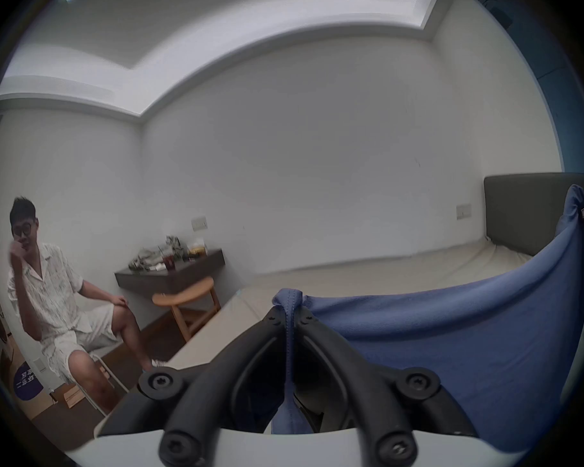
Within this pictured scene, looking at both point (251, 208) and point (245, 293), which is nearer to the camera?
point (245, 293)

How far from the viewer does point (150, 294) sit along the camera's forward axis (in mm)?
1015

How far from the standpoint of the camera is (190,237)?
1533mm

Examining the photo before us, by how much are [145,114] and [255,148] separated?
153.9 centimetres

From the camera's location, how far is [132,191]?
4.674 feet

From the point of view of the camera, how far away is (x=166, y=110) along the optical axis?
1348 mm

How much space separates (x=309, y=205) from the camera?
49.60 inches

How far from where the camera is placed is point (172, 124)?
1.363 metres

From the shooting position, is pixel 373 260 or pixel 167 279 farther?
pixel 373 260

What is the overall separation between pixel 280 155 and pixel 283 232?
0.561 metres

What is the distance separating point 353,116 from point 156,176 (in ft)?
6.280

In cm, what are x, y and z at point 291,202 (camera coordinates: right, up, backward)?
(-0.1, 21.6, -128.2)

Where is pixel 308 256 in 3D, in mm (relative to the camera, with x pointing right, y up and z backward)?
(119, -170, -1333)

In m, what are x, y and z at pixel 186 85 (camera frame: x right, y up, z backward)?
(-1.015, 1.431, -1.176)

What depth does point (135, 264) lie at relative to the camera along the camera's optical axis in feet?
3.703

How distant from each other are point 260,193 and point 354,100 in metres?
0.993

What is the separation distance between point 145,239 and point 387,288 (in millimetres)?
2189

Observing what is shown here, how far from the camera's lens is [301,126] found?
1161mm

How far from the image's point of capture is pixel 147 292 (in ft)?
3.358

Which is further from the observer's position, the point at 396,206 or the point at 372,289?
the point at 396,206

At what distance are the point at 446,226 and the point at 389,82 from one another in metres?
1.185
